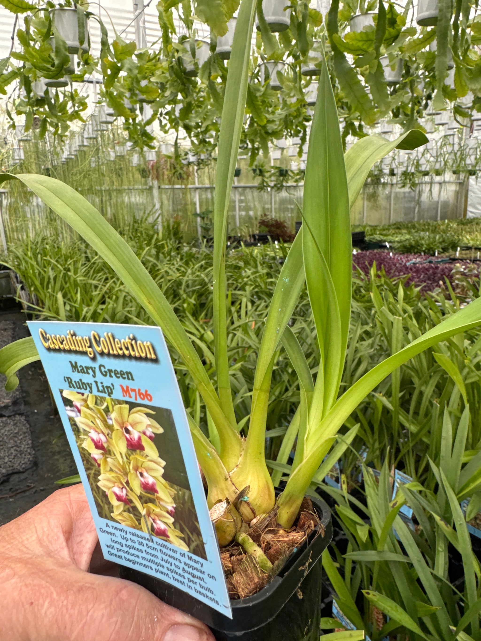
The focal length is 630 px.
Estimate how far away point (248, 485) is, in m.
0.306
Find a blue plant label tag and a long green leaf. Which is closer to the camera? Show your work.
Blue plant label tag: at (135, 451), depth ≈ 26.9 cm
Long green leaf: at (327, 237), depth ≈ 31.6 cm
Compare the depths: 26.9 < 31.6
Answer: blue plant label tag
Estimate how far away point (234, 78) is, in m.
0.314
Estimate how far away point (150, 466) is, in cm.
26.6
